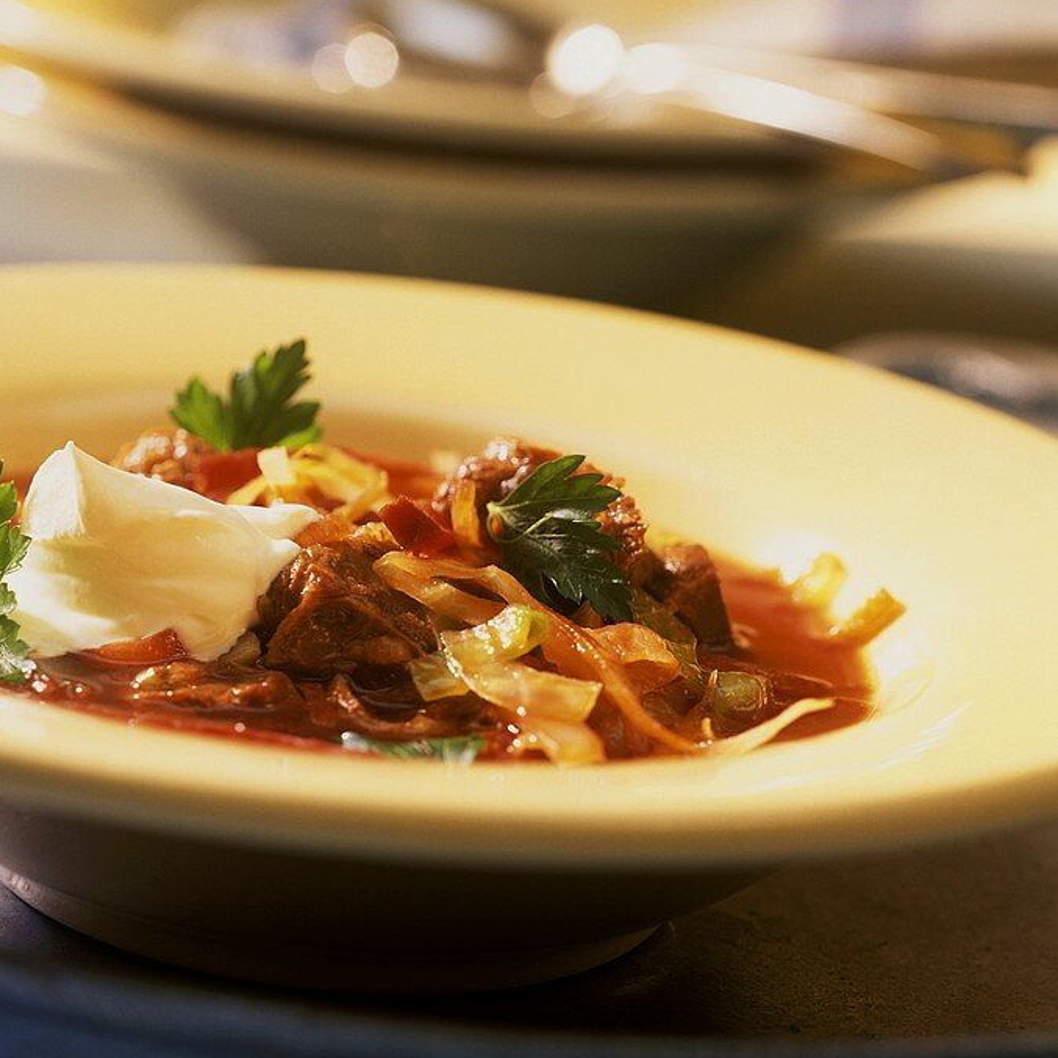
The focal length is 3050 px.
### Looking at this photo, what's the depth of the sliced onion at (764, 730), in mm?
The sliced onion at (764, 730) sits about 391 mm away.

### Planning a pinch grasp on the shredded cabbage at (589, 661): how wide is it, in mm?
Somewhere near 5 mm.

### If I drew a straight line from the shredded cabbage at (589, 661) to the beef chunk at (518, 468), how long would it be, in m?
It comes to 0.044 m.

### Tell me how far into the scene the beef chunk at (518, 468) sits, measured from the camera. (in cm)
That's 43.1 cm.

